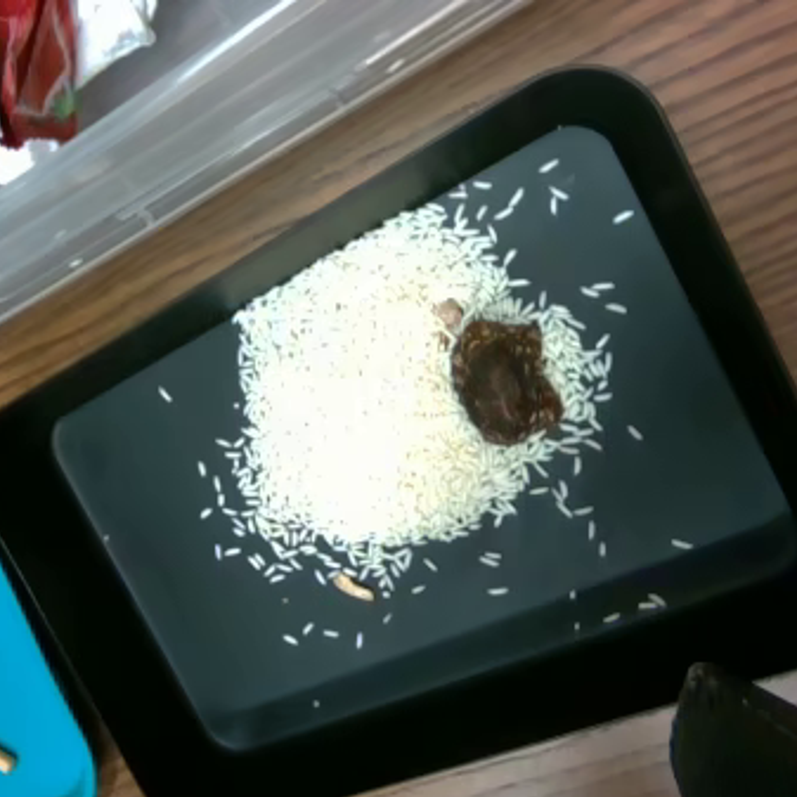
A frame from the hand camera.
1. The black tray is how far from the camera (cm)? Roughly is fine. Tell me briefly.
Estimated at 33 cm.
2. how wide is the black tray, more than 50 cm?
No
